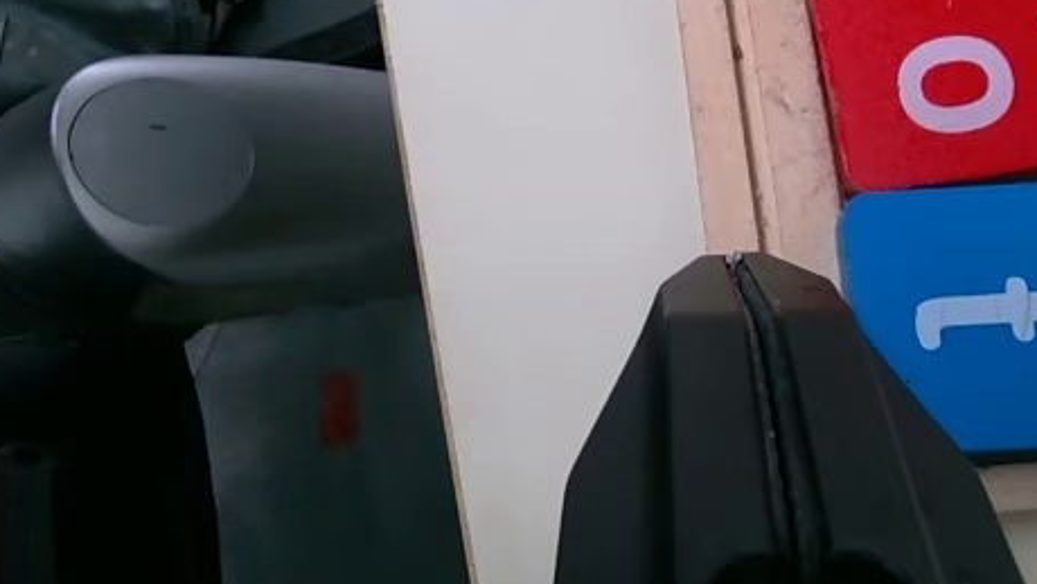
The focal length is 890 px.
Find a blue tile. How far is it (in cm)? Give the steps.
Position in the image: (981, 287)
Endpoints: (981, 187), (1003, 452)
Apparent span = sqrt((1003 - 981)^2 + (452 - 187)^2) = 266 px
Actual span ≈ 3.1 cm
Distance = focal length * actual span / apparent span = 890 * 3.1 / 266 = 10.4 cm
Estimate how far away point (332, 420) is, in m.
0.860
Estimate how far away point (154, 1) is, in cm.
95.7
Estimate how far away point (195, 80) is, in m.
0.298
